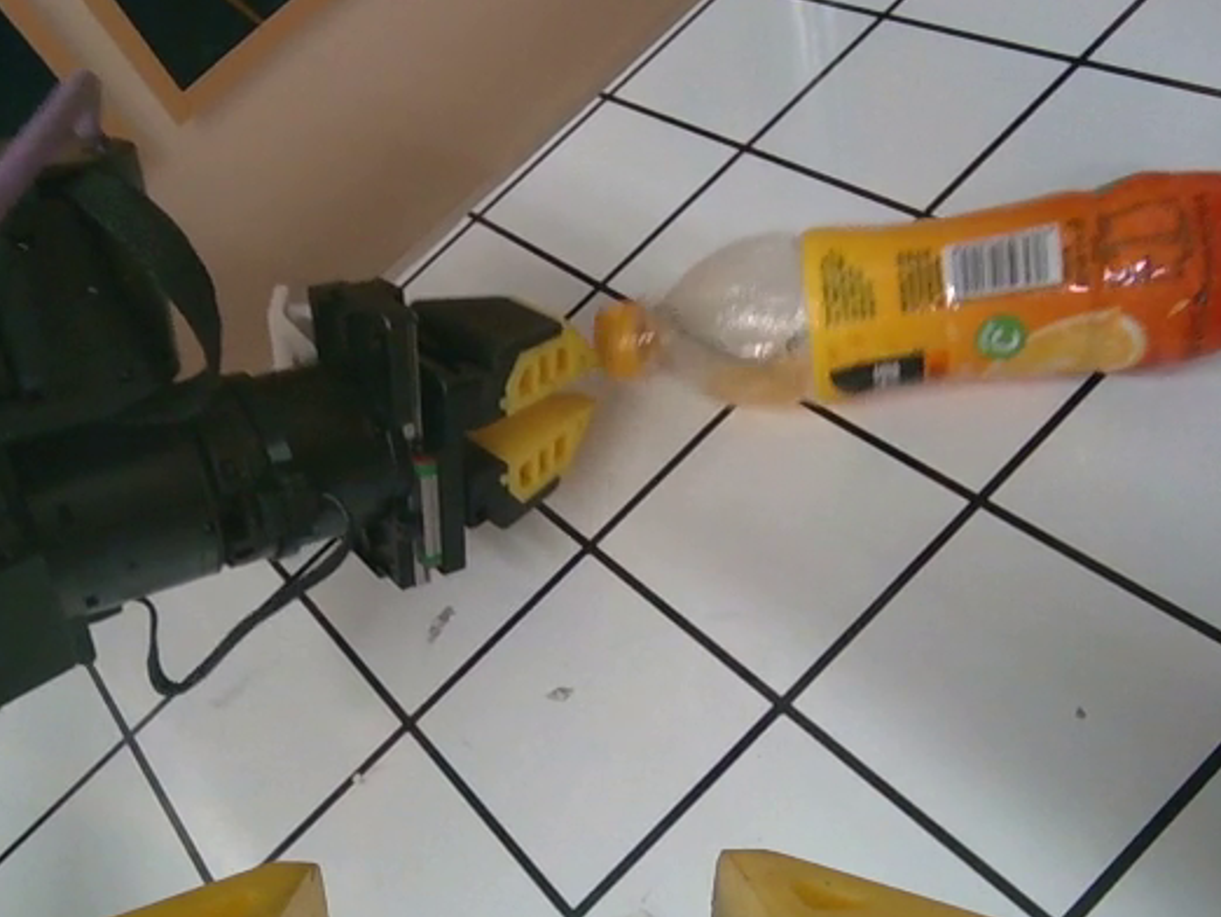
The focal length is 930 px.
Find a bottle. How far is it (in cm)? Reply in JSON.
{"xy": [1112, 279], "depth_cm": 28.4}
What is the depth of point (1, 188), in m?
0.20
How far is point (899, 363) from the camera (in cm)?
30.8
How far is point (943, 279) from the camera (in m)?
0.30
